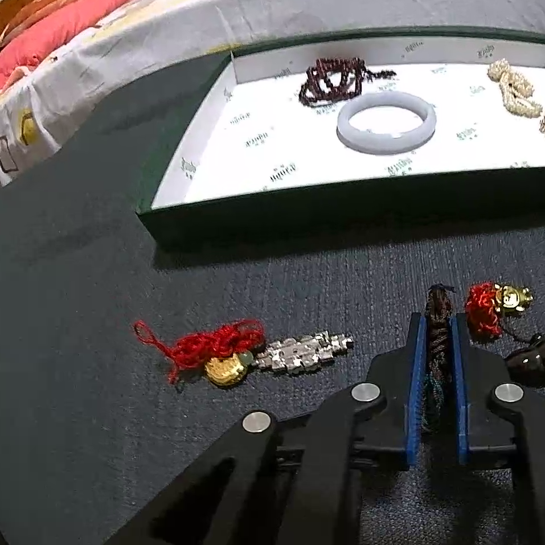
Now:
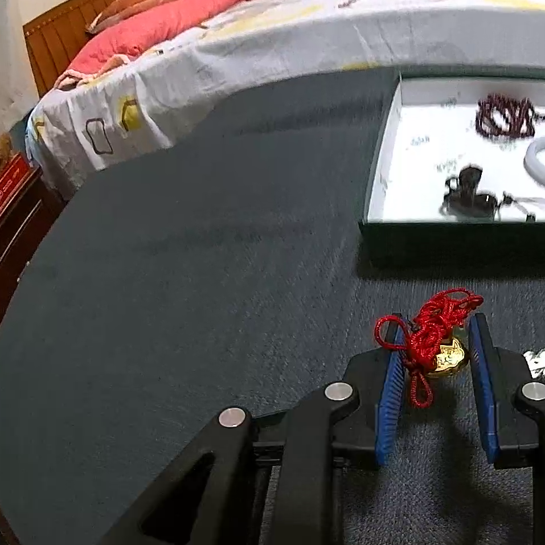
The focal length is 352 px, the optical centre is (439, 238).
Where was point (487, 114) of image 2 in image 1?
[313, 80]
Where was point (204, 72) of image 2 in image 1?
[86, 75]
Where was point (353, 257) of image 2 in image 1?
[155, 248]
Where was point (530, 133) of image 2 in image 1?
[356, 93]
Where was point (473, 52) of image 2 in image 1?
[332, 19]
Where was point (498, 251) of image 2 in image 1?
[268, 226]
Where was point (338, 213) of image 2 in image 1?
hidden
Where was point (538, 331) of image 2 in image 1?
[308, 313]
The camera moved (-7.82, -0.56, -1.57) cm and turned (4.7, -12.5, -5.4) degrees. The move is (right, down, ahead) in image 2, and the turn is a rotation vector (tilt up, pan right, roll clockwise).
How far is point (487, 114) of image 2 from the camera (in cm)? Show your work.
In image 1: (313, 80)
Lens distortion: too large to triangulate
Depth by eye ≈ 30.5 cm
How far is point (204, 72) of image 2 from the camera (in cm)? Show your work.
In image 1: (86, 75)
Lens distortion: too large to triangulate
Depth by eye ≈ 47.7 cm
